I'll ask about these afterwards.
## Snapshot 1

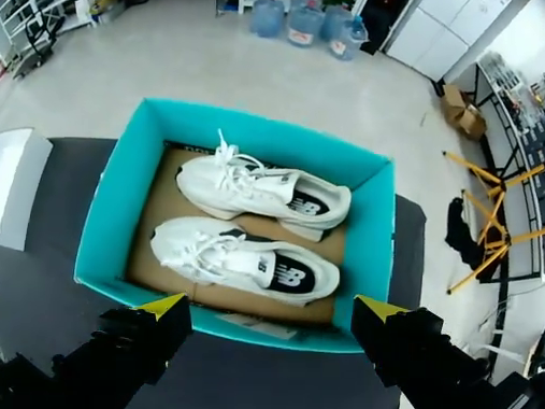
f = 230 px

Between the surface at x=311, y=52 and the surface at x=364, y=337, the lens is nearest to the surface at x=364, y=337.
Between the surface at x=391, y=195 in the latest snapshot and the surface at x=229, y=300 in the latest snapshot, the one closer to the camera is the surface at x=391, y=195 in the latest snapshot.
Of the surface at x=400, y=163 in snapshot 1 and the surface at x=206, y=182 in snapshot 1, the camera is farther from the surface at x=400, y=163 in snapshot 1.
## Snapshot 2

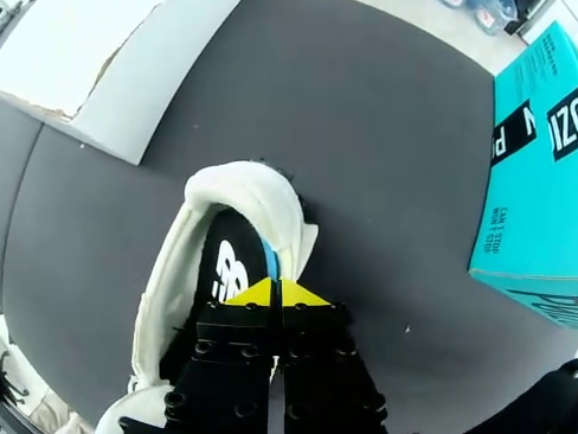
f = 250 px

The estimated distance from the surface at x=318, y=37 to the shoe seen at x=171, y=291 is 11 inches.
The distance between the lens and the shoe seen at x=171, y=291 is 5 inches.
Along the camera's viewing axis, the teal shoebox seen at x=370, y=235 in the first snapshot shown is 13 inches out.
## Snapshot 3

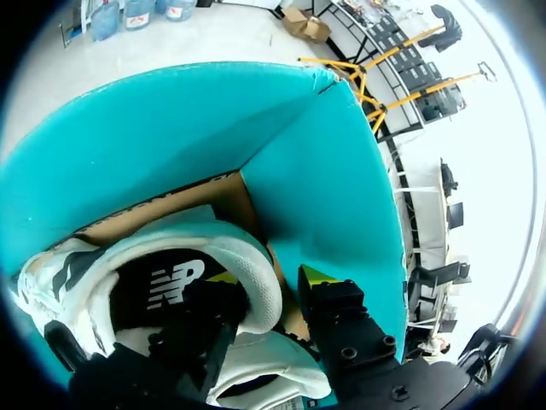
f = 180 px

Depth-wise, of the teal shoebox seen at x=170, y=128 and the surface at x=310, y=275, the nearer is the teal shoebox seen at x=170, y=128.
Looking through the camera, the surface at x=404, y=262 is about 3 inches away.
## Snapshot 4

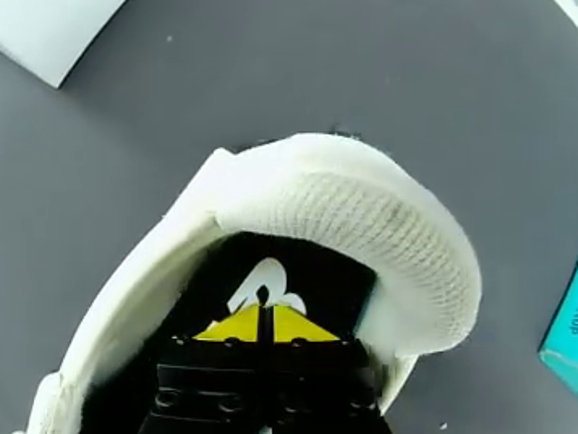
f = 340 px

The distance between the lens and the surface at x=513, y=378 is 7 inches.
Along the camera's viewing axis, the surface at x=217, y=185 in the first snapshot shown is 13 inches out.
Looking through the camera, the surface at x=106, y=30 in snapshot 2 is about 5 inches away.
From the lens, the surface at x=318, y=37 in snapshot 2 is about 9 inches away.
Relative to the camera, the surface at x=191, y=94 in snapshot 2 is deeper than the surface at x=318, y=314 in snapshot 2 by 5 inches.
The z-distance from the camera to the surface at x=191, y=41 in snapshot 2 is 7 inches.
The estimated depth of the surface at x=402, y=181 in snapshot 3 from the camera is 87 inches.
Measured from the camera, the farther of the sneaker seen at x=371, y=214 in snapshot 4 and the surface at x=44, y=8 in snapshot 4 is the surface at x=44, y=8 in snapshot 4.
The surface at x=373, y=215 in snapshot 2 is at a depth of 8 inches.
